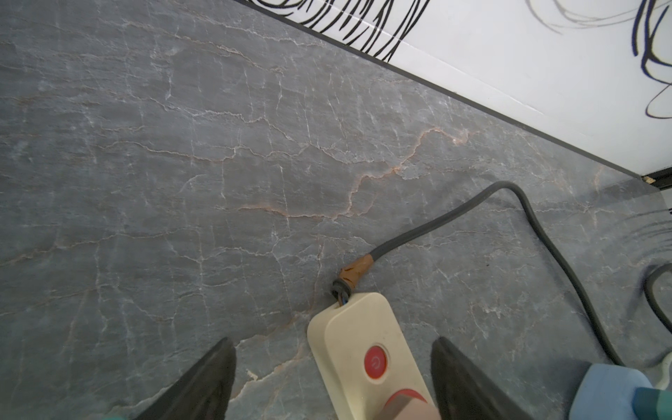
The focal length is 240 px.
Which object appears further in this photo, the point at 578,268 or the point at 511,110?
the point at 511,110

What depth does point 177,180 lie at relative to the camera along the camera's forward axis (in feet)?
0.477

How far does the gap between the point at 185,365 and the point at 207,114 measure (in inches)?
5.75

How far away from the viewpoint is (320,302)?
0.155 m

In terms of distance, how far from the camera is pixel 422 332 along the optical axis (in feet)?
0.577

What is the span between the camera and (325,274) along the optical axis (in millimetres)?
162

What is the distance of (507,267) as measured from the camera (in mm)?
230

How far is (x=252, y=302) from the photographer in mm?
140

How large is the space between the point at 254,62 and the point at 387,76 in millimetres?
137

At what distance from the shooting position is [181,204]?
143 millimetres

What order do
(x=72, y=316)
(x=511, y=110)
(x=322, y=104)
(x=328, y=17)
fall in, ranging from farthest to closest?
(x=511, y=110)
(x=328, y=17)
(x=322, y=104)
(x=72, y=316)

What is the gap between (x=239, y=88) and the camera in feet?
0.594

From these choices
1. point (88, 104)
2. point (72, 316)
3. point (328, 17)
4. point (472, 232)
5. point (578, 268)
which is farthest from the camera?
point (578, 268)

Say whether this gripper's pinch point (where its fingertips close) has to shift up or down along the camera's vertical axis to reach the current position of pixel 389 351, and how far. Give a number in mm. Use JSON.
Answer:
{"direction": "down", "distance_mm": 23}

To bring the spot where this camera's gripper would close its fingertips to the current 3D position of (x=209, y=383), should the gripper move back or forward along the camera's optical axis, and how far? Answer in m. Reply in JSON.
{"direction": "back", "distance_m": 0.020}

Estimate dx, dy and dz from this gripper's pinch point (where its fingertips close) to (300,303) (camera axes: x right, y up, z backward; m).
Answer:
(-0.021, -0.004, -0.055)

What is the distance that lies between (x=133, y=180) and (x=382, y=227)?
0.168 meters

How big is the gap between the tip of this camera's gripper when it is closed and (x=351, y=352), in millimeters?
36

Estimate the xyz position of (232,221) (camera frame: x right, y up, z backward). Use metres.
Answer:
(-0.064, -0.005, -0.150)

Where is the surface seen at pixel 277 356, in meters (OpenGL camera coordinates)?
(-0.033, -0.079, -0.137)

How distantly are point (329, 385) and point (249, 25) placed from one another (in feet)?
0.861

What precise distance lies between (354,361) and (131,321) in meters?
0.115

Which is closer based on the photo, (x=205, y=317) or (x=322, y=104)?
(x=205, y=317)

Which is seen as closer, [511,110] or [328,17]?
[328,17]

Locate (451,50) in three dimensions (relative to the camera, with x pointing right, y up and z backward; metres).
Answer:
(0.142, 0.182, -0.282)

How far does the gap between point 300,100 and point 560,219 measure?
33.8 cm

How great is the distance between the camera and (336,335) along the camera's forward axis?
124 mm
